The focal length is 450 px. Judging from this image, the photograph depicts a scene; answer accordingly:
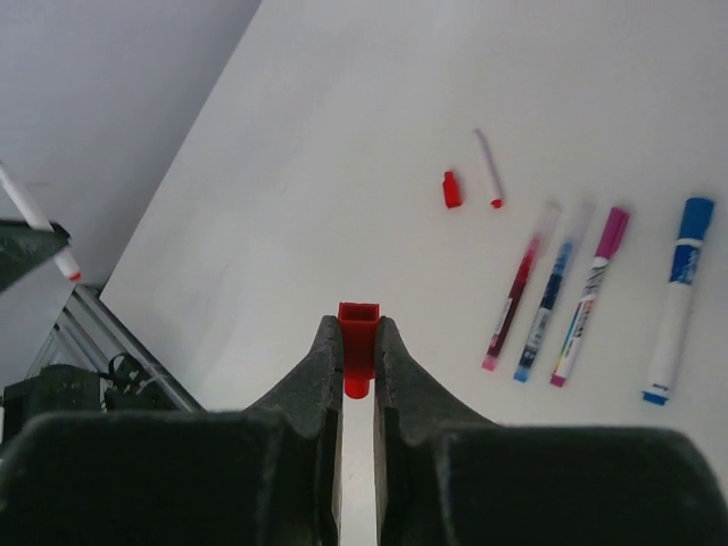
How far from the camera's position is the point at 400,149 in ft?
1.492

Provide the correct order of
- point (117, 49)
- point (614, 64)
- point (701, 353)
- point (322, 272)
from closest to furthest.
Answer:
point (701, 353) → point (614, 64) → point (322, 272) → point (117, 49)

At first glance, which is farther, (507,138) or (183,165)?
(183,165)

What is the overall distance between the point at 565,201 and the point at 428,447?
35.6cm

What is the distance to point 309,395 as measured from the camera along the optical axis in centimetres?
8.4

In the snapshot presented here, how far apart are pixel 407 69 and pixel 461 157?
5.41 inches

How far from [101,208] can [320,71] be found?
0.404m

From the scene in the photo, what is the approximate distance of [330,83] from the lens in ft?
1.767

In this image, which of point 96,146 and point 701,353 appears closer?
point 701,353

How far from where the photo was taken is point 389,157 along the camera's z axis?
0.459 metres

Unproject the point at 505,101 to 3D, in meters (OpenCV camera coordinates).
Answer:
(0.128, -0.159, 0.410)

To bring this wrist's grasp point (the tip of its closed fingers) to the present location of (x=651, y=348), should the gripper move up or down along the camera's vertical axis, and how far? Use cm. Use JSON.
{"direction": "down", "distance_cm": 3.5}

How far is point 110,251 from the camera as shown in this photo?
2.350ft

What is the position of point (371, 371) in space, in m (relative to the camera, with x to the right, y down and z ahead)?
(0.001, 0.032, 0.146)

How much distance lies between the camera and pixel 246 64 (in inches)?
25.26

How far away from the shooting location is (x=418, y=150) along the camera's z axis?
1.457 feet

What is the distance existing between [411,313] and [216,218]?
310 mm

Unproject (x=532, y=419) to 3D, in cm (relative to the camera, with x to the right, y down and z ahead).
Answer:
(12.1, 10.7, 32.3)

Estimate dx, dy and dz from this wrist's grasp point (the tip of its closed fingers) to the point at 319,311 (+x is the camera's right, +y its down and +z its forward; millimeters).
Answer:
(-47, 22, 299)

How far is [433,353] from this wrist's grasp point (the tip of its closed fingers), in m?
0.239

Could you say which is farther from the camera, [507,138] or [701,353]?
[507,138]

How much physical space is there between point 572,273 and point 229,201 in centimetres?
41.6

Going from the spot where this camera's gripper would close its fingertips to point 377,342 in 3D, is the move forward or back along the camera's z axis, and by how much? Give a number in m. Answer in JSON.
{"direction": "back", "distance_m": 0.025}

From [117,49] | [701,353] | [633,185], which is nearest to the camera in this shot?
[701,353]

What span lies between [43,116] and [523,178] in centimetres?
61.2

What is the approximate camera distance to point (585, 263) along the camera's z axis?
1.100 ft

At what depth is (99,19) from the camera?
1.921ft
